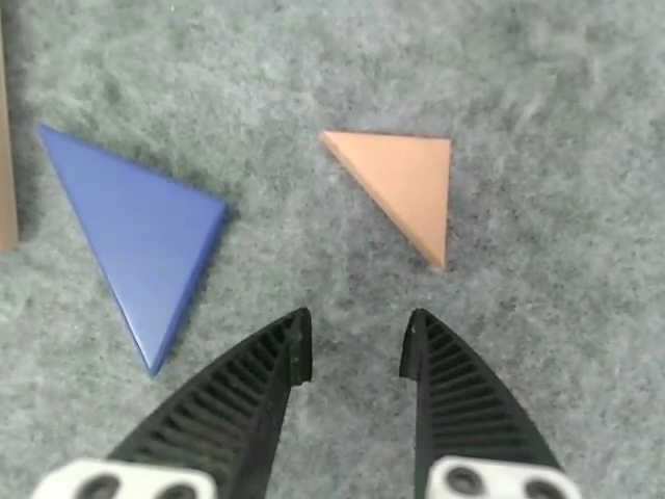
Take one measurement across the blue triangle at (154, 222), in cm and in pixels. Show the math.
Real size ≈ 3.1 cm
Endpoints: (93, 251), (211, 196)
Apparent size = sqrt((211 - 93)^2 + (251 - 196)^2) = 130 px
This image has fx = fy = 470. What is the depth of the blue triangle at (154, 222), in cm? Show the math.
Depth = focal length * real size / apparent size = 470 * 3.1 / 130 = 11.2 cm
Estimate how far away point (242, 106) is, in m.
0.13
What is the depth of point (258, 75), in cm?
12.6
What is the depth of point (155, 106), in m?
0.12
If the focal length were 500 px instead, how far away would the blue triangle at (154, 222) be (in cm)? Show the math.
Depth = focal length * real size / apparent size = 500 * 3.1 / 130 = 11.9 cm
